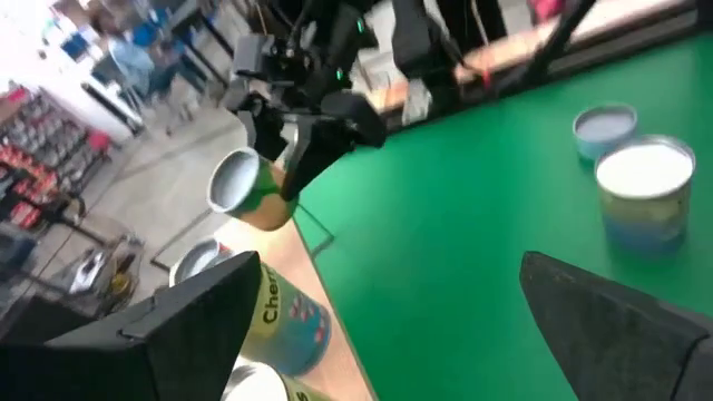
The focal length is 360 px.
If we only count the gripper's forward direction, how far is the can located at (644, 170) from the fingertips?
Options: 19.9 centimetres | 9.5 centimetres | 13.7 centimetres | 29.0 centimetres

19.9 centimetres

Left or right: where is the can located at (644, 170) relative to the jaws?
Options: right | left

right

